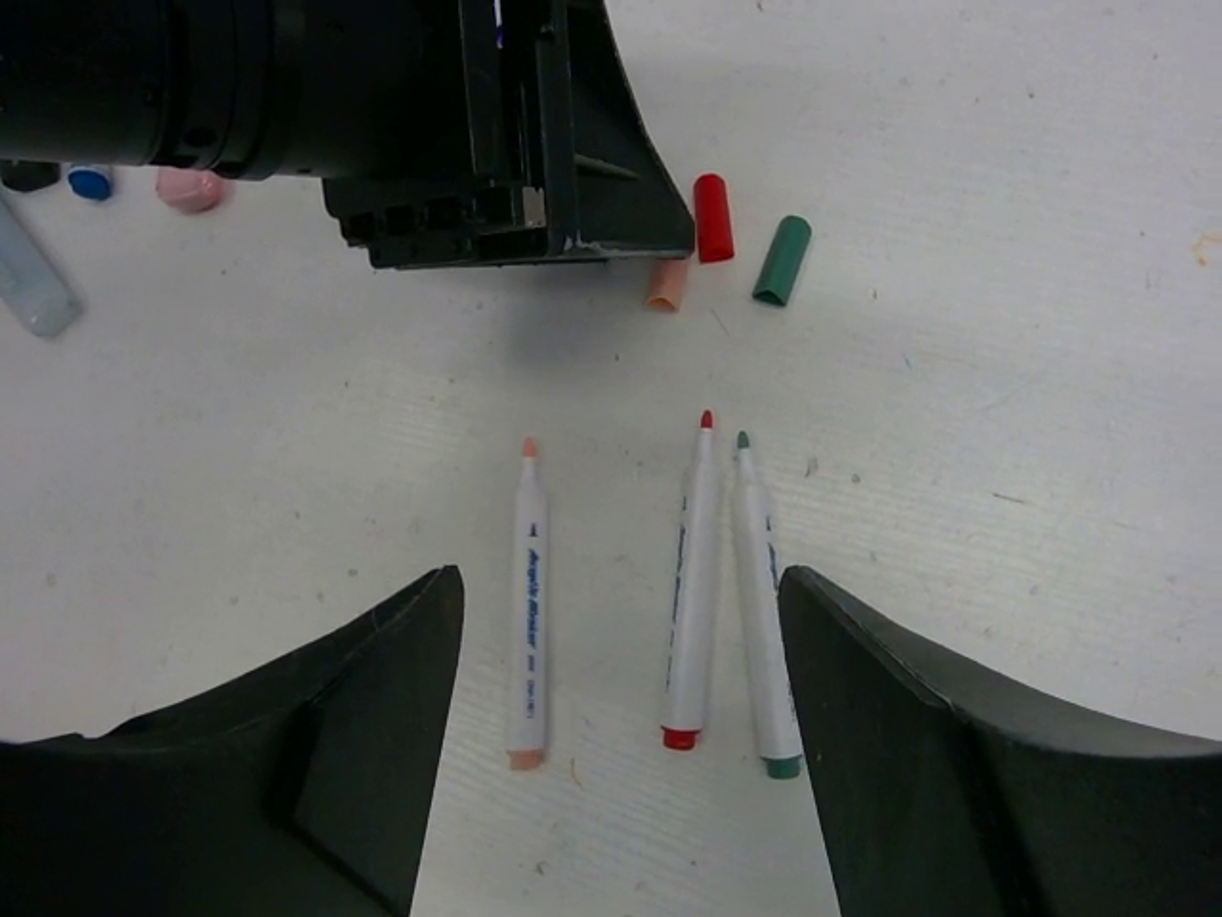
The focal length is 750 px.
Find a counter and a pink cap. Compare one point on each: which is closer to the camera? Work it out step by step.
Counter: pixel (993, 381), depth ≈ 25.0 cm
Pink cap: pixel (188, 188), depth ≈ 31.4 cm
Compare the depths: 25.0 < 31.4
Closer to the camera: counter
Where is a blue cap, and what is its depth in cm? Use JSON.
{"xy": [86, 184], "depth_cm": 32.6}
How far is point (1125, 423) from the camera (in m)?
0.240
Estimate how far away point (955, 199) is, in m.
0.264
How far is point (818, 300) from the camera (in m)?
0.266
